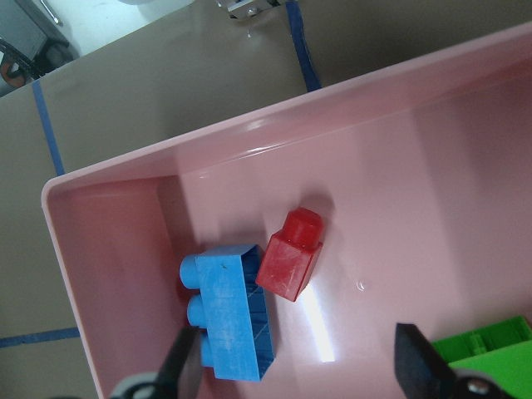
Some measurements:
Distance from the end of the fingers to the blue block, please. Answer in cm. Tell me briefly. My estimate: 13.5cm.
